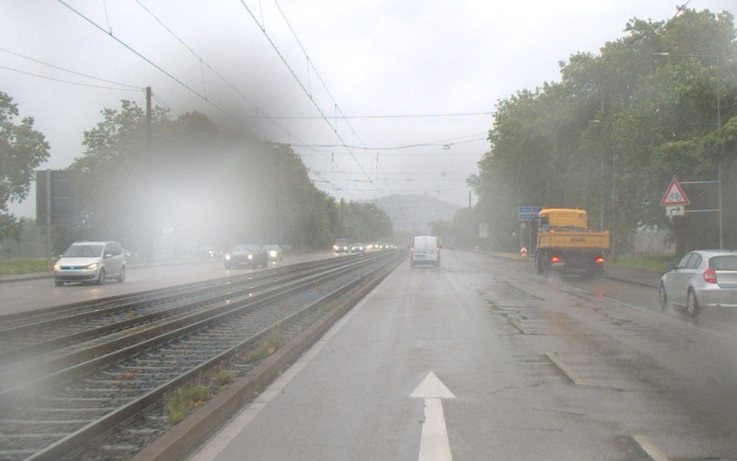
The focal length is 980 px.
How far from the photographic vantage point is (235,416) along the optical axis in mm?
8646

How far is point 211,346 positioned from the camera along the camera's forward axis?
15.5 metres

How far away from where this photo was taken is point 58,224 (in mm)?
61189

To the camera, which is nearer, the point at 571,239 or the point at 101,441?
the point at 101,441

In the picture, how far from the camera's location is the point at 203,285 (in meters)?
35.7

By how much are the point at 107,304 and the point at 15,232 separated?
55.7 meters

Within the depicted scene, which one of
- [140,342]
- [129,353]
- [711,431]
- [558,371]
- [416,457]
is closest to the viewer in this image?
[416,457]

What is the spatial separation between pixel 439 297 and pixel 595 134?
41145 mm

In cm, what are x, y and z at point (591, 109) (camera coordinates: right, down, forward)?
(1738, -899, 7557)

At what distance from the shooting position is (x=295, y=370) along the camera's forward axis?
11470mm

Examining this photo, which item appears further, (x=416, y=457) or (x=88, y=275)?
(x=88, y=275)

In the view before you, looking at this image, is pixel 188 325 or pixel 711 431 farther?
pixel 188 325

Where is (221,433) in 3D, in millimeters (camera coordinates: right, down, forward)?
(-1142, 1516, 7785)

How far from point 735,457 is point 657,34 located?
60919mm

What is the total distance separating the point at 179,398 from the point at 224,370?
1.33 meters

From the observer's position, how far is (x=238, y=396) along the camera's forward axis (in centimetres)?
910

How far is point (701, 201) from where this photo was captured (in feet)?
135

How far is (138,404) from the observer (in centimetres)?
923

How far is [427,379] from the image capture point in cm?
1097

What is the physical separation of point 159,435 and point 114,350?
7444 mm

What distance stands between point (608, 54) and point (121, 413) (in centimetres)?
6176

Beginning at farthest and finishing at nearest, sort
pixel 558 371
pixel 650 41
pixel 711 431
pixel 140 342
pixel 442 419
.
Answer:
pixel 650 41
pixel 140 342
pixel 558 371
pixel 442 419
pixel 711 431

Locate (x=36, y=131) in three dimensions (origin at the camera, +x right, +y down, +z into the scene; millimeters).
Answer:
(-26391, -7525, 81035)
